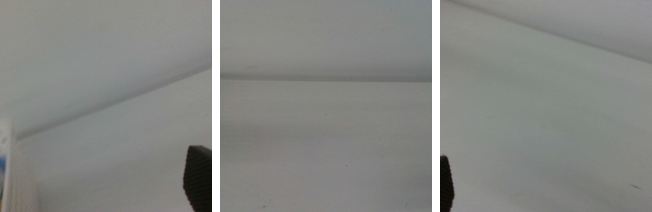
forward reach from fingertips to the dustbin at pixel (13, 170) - 0.21 m
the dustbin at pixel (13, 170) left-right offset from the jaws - 0.08 m to the left
